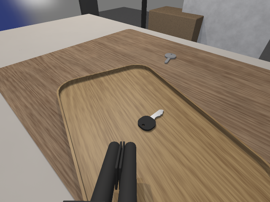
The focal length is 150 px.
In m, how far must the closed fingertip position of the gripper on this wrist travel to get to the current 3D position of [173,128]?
0.09

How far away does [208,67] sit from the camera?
0.34 meters

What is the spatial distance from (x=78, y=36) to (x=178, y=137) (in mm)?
444

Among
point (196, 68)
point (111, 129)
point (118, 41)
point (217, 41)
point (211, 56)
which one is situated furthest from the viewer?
point (217, 41)

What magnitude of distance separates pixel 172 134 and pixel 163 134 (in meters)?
0.01

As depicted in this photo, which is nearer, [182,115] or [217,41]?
[182,115]

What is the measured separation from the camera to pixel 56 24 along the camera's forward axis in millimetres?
572

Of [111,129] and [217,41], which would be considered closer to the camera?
[111,129]

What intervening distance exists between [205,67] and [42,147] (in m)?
0.33

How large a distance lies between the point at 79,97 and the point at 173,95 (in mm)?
155

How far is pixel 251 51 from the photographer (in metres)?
1.10

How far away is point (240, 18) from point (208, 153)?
4.088 feet

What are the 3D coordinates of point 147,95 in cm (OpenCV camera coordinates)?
(2.0, -0.9, 25.5)

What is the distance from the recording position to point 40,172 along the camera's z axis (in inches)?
6.41

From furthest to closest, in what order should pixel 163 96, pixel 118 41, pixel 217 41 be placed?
pixel 217 41 → pixel 118 41 → pixel 163 96

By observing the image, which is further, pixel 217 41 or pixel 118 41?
pixel 217 41

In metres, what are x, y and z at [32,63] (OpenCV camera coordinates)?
(-0.228, -0.085, 0.343)

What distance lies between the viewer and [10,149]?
182mm

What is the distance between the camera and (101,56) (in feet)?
1.22

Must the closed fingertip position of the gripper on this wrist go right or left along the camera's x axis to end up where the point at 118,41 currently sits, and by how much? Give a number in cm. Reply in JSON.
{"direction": "left", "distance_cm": 3.5}

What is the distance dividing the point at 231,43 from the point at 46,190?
139.2 cm

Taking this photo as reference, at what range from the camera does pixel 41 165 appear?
0.17 metres

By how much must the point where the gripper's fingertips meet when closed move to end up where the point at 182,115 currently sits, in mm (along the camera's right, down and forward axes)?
(81, -26, 76)

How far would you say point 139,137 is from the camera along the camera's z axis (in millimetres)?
192

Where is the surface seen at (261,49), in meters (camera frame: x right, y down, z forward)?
(0.869, -0.357, 1.053)

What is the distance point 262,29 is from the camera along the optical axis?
3.281 feet
